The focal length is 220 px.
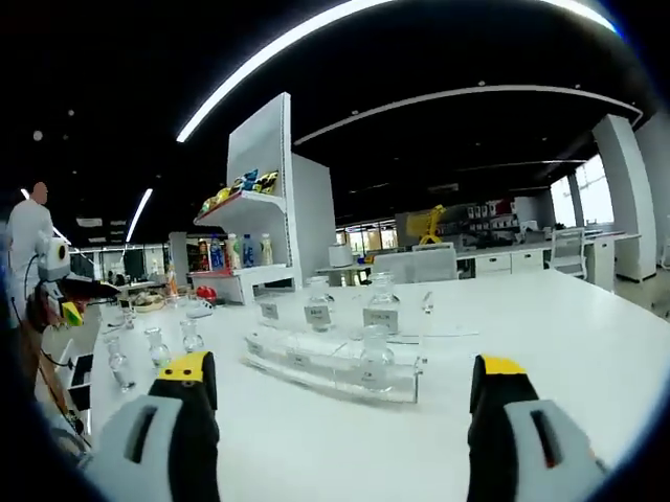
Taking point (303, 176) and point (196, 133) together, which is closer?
point (196, 133)

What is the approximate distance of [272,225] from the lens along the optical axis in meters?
1.241

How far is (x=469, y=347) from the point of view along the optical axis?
321 mm

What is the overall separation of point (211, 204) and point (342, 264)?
1.936m

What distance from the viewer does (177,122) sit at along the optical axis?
1836mm

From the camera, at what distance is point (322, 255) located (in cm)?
355.1

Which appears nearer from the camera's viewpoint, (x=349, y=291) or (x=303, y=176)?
(x=349, y=291)

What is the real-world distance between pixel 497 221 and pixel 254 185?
5181 millimetres

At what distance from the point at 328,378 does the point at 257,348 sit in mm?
158

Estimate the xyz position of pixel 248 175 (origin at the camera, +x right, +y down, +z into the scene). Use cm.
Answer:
(-52.2, -42.0, 108.2)

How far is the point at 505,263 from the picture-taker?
183.0cm

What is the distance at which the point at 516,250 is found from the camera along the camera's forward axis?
1818 mm

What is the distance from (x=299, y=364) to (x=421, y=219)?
2532 mm

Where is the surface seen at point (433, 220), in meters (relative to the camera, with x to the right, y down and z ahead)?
(1.071, -0.375, 2.460)

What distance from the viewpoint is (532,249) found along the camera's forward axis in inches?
66.12

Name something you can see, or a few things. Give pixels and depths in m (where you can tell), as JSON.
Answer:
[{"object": "white bench", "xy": [586, 345]}, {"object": "clear rack", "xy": [333, 361]}, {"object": "white display shelf", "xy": [257, 225], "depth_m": 1.295}]

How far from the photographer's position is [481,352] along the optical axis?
0.954 ft

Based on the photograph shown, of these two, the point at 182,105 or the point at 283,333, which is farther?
the point at 182,105
